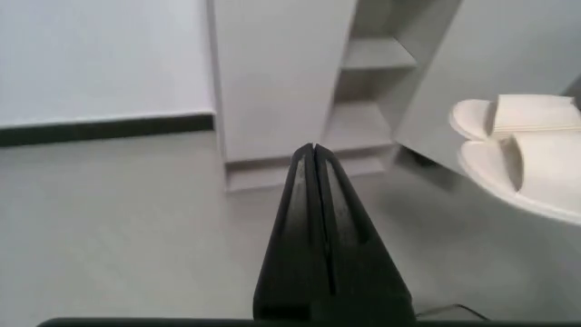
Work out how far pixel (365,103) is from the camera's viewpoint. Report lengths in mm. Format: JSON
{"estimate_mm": 874}
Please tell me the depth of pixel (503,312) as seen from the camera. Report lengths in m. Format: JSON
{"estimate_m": 0.680}
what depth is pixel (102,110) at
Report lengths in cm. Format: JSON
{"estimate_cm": 73.8}
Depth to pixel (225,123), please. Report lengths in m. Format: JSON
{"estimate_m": 0.563}
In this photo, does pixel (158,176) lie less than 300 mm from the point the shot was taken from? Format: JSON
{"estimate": false}
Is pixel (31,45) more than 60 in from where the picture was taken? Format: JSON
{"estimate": false}
